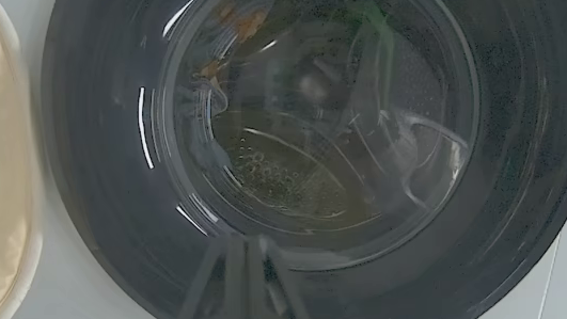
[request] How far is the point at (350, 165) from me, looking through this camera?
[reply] 0.525 m
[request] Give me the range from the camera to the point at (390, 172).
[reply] 0.515 m
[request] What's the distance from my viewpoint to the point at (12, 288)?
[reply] 0.477 m
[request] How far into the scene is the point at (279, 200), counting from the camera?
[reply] 0.541 m
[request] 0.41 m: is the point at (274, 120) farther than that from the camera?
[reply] yep
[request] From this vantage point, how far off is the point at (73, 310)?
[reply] 0.566 m
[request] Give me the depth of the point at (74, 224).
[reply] 0.496 m
